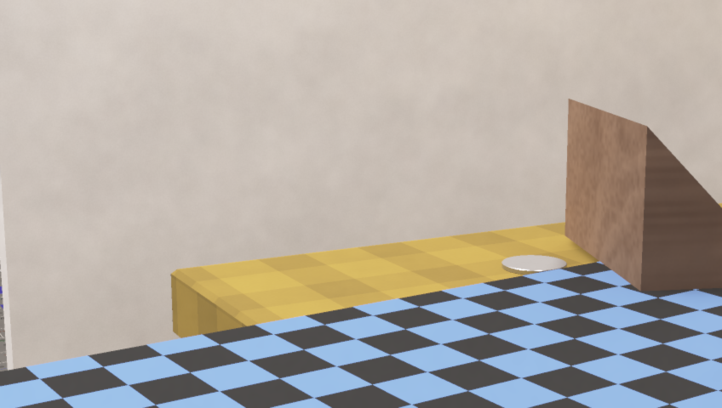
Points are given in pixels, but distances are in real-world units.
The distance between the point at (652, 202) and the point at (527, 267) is 61 mm.
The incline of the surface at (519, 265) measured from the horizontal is 2 degrees.
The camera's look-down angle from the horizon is 11 degrees.
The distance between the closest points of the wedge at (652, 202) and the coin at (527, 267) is 12 mm.
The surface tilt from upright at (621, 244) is 0 degrees.
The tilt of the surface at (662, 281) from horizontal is 90 degrees.
